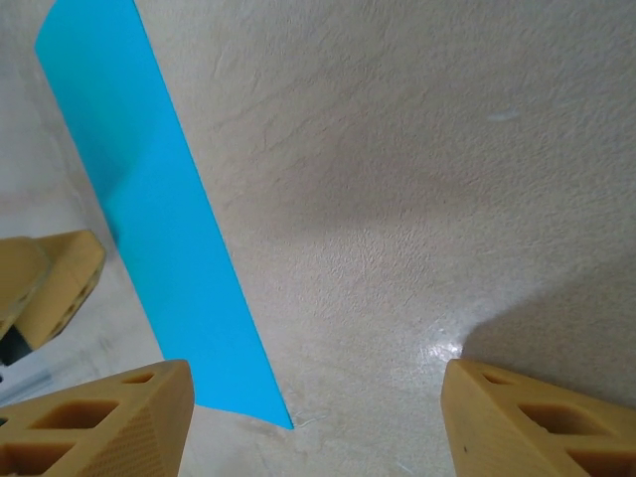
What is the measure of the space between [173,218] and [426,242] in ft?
0.37

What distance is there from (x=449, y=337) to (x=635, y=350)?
0.04m

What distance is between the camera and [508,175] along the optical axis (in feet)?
0.24

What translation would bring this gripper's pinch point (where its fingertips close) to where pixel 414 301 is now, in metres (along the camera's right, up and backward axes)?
(0.024, 0.018, -0.002)

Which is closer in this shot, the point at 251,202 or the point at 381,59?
the point at 381,59

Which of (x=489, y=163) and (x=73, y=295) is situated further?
(x=73, y=295)

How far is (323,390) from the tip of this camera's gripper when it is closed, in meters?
0.04

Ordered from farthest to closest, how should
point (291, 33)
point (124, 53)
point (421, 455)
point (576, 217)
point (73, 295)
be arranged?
point (73, 295) > point (124, 53) > point (421, 455) > point (291, 33) > point (576, 217)

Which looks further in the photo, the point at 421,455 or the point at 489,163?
the point at 421,455

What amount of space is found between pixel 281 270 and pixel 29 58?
0.20m

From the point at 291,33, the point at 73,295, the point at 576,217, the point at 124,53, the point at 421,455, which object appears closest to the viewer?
the point at 576,217

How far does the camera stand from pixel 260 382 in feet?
0.53

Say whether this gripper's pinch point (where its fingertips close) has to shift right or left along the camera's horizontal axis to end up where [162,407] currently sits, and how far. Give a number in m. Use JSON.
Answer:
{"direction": "left", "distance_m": 0.032}

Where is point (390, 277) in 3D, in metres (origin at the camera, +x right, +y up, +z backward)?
(0.019, -0.010, -0.099)

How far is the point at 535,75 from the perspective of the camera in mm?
64

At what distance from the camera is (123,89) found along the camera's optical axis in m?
0.15

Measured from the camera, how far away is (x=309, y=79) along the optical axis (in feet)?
0.31

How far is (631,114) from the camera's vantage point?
58 mm

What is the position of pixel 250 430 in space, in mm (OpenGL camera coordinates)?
(-31, -93, -186)

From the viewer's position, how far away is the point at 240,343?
0.531ft

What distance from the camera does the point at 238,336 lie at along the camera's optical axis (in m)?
0.16

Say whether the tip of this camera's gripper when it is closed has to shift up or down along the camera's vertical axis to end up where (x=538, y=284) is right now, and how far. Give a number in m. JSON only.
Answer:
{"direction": "up", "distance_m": 0.024}

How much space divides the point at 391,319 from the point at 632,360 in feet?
0.16

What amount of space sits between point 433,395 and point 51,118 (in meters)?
0.24

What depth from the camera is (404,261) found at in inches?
3.70

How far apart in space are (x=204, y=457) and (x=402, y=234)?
0.23m

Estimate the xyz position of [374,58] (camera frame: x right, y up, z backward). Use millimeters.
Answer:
(12, 37, -82)
